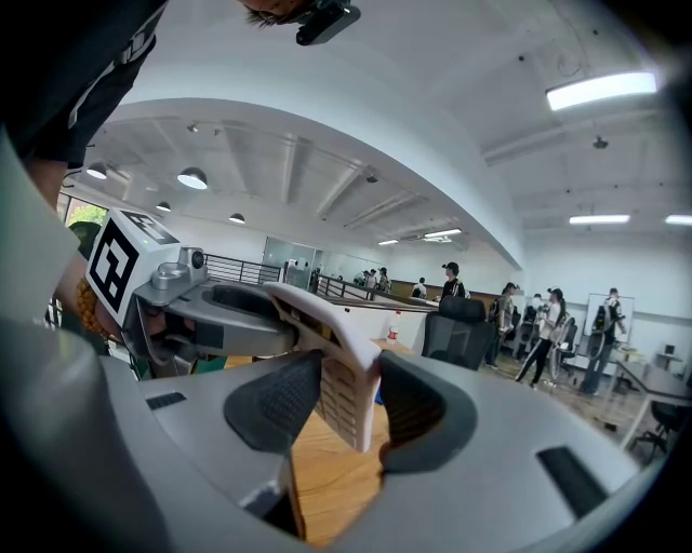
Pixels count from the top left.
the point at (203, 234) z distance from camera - 490 cm
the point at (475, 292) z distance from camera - 401 cm
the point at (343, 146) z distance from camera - 109 cm
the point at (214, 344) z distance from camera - 9 cm
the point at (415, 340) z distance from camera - 122 cm
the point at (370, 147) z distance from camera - 106 cm
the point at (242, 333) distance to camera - 10 cm
